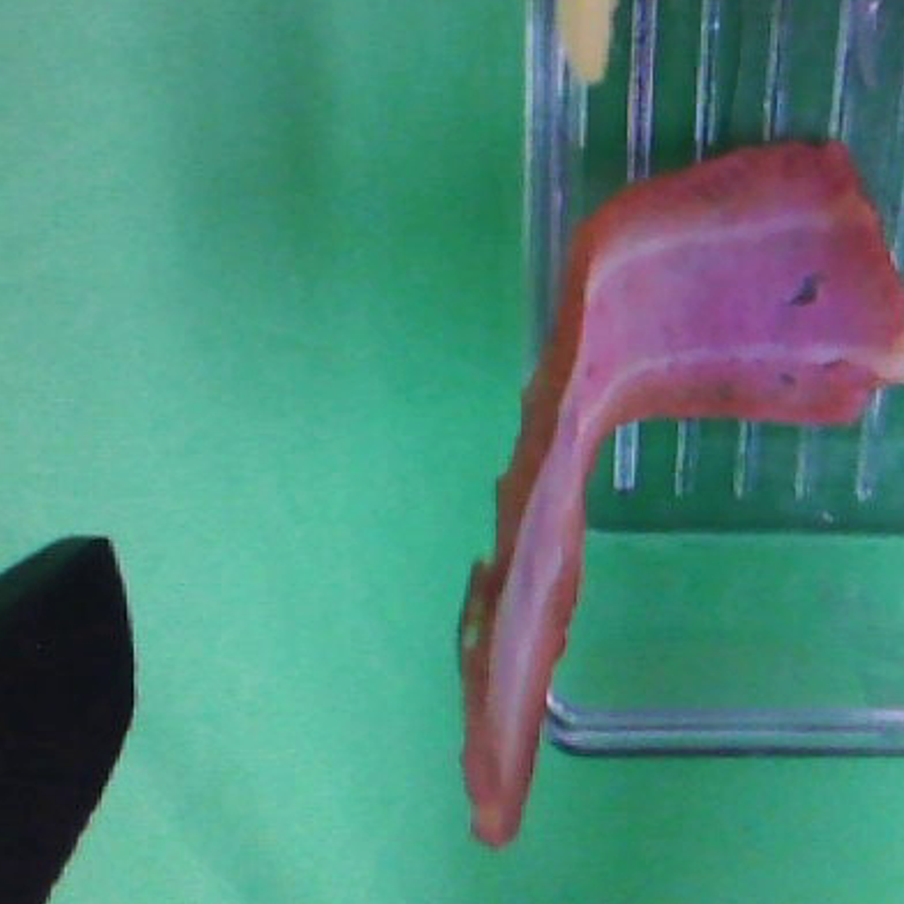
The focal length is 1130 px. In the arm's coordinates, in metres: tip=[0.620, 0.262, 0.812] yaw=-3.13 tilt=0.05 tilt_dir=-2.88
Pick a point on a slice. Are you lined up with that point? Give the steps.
Slice: pixel (732, 287)
Going straight down, the gripper lands at: (556, 332)
Gap right in the image ~ 0.029 m
Gap up in the image ~ 0.010 m
Image right, in the arm's axes = (cos(yaw), sin(yaw)) = (cos(-3.13), sin(-3.13)) = (-1.000, -0.012)
Image up, in the arm's axes = (-sin(yaw), cos(yaw)) = (0.012, -1.000)
Move = gap right * image right + gap up * image up = 0.029 * (-1.000, -0.012) + 0.010 * (0.012, -1.000) = (-0.029, -0.010) m
New position = tip + move = (0.620, 0.262) + (-0.029, -0.010) = (0.591, 0.252) m
Length of the move = sqrt((-0.029)**2 + (-0.010)**2) = 0.031 m
Lined up (within 0.02 m)? 0.031 >= 0.02, so no
